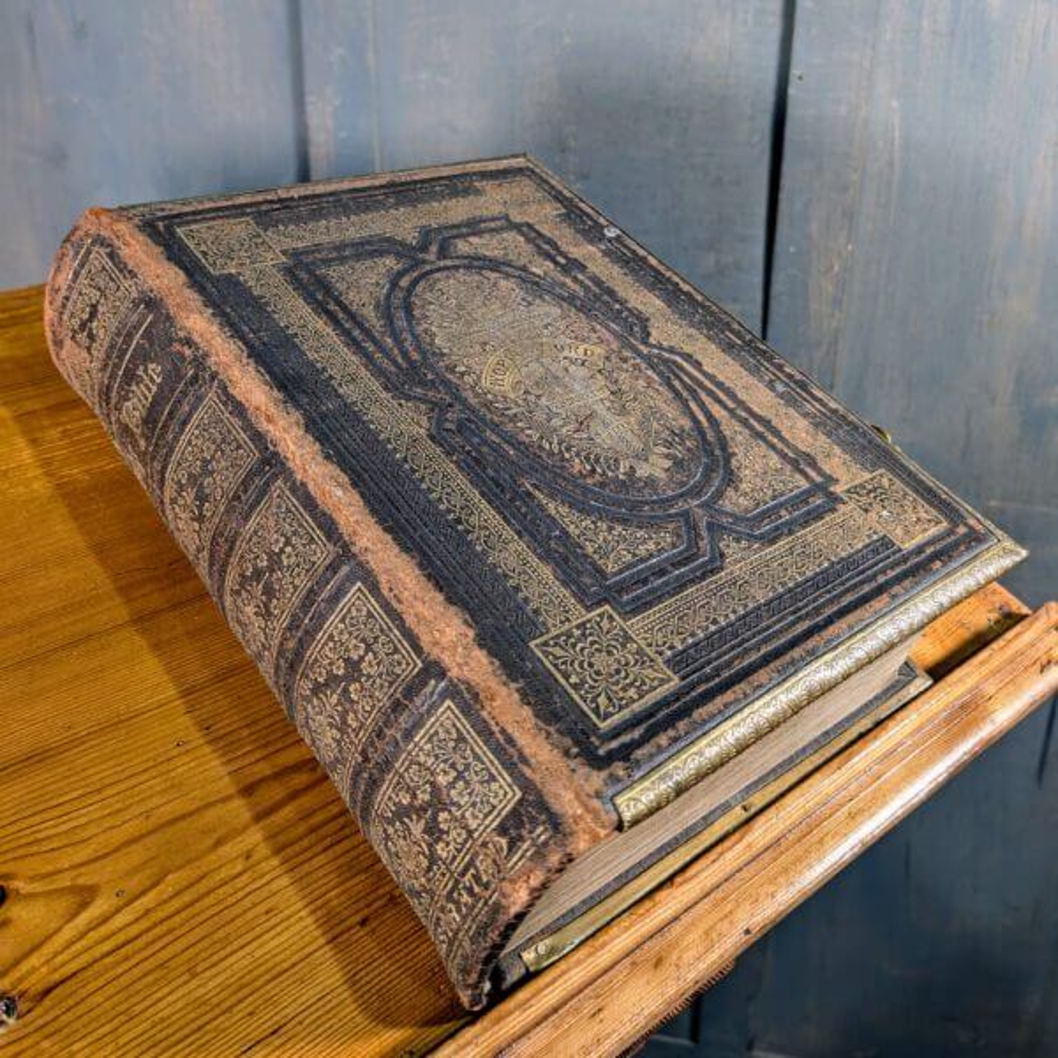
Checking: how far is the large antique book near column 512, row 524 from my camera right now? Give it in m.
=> 0.613 m.
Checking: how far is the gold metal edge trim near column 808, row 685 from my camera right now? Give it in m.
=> 0.584 m.
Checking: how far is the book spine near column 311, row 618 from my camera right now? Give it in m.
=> 0.603 m.
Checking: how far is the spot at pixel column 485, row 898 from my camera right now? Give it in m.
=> 0.536 m.
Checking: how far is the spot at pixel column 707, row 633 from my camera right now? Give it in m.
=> 0.589 m.
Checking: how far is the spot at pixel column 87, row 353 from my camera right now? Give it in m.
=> 0.721 m.
